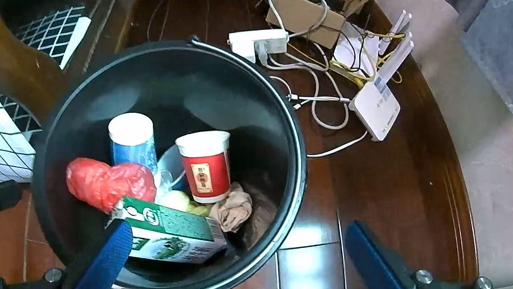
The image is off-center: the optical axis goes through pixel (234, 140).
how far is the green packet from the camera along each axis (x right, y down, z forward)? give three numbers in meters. (-0.069, 0.084, 0.229)
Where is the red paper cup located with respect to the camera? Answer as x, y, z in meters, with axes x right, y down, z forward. (-0.040, 0.003, 0.298)
